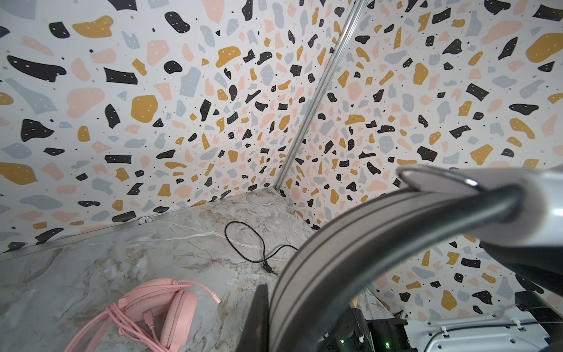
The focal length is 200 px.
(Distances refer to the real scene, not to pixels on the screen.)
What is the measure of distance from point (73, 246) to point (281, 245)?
59.0 centimetres

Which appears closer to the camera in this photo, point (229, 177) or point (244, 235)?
point (244, 235)

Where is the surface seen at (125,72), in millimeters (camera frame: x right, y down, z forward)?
(-307, -212, 397)

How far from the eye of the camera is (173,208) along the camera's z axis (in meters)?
0.70

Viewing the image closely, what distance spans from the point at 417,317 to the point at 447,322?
1.707 feet

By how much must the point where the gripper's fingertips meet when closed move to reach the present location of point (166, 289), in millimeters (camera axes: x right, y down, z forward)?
(-232, 153, 320)

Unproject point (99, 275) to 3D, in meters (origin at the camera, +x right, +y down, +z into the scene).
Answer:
(-0.420, 0.199, 0.464)

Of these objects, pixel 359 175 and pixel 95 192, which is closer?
pixel 95 192

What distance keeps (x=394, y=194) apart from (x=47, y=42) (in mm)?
520

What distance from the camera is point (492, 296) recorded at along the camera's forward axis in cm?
60.4

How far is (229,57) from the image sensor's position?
517 mm

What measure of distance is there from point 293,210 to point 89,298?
72.3 centimetres

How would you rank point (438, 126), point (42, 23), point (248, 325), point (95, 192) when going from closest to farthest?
point (248, 325) < point (42, 23) < point (95, 192) < point (438, 126)

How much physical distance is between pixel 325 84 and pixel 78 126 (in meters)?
0.78

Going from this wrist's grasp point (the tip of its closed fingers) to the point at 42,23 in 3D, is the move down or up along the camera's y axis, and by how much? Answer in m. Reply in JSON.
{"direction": "up", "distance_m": 0.282}

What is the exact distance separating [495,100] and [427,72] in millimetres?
187

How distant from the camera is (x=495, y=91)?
0.54m

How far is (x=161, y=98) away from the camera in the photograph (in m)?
0.47

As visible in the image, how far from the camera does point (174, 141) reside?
0.55 metres

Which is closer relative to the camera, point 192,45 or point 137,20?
point 137,20

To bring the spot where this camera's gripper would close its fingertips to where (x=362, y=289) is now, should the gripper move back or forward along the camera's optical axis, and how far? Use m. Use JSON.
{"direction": "back", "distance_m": 0.049}

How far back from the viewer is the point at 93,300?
429 mm

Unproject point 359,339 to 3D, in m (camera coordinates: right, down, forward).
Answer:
(0.138, 0.242, 0.331)

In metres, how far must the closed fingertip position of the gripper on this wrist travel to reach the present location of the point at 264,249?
0.62

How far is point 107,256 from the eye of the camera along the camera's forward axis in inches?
19.68

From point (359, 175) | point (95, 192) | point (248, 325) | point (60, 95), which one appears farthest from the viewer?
point (359, 175)

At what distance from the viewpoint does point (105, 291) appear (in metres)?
0.45
